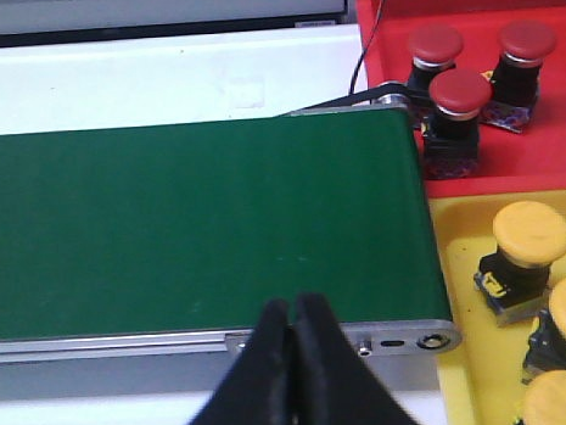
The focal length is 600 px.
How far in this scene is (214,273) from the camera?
318mm

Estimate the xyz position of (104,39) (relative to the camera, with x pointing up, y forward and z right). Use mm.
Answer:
(167, 576, -173)

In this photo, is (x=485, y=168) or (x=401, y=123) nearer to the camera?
(x=401, y=123)

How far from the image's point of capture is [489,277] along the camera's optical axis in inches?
13.21

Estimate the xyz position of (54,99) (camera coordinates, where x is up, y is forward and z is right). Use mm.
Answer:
(100, 527, -201)

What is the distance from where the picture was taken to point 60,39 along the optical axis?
577 millimetres

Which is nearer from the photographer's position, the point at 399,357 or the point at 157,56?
the point at 399,357

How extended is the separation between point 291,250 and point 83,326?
4.40 inches

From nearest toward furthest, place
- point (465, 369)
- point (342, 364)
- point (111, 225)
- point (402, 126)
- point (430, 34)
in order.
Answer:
1. point (342, 364)
2. point (465, 369)
3. point (111, 225)
4. point (402, 126)
5. point (430, 34)

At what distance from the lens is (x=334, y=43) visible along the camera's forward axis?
53.9cm

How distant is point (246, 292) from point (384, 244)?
77 millimetres

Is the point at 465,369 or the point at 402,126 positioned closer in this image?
the point at 465,369

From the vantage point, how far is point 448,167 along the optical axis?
410 millimetres

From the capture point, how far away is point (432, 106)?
1.329 ft

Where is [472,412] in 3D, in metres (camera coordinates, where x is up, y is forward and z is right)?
(-0.099, 0.306, 0.095)

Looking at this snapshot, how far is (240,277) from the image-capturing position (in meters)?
0.315

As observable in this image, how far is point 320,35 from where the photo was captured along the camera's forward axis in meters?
0.549

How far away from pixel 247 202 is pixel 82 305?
103 millimetres

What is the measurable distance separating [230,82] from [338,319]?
0.947ft

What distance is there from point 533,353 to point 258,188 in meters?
0.171

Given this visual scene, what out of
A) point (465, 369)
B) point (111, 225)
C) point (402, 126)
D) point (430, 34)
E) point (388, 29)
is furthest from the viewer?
point (388, 29)

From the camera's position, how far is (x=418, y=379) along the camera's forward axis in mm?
346

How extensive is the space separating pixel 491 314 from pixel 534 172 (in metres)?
0.122
